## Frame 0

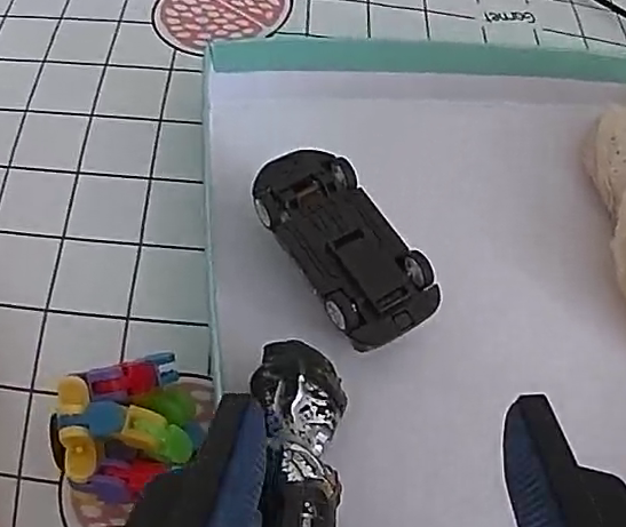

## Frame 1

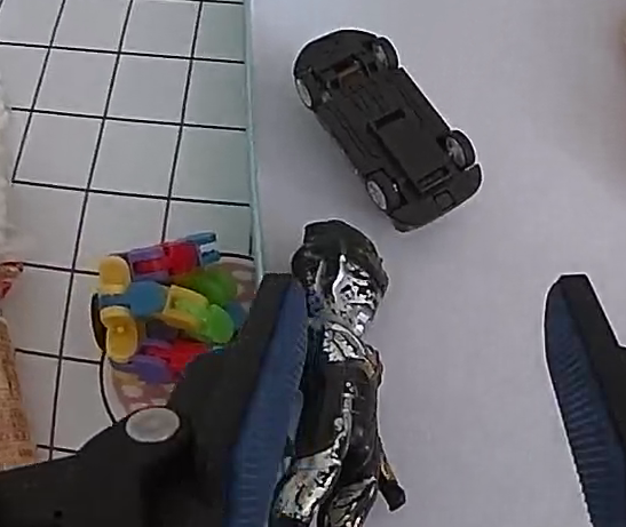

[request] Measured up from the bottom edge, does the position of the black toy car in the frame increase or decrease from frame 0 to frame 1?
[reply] Increase
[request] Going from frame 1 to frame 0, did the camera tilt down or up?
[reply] Up
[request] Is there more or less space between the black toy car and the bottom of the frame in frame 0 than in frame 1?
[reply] Less
